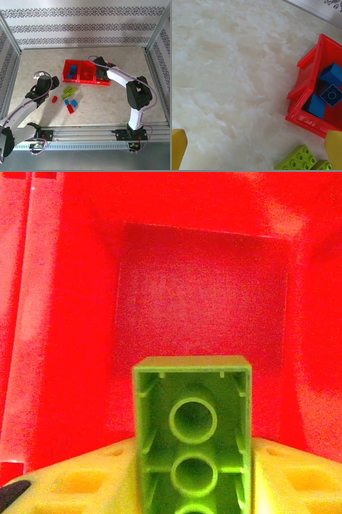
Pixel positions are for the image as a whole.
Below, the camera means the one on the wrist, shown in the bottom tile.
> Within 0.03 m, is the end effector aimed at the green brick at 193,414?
yes
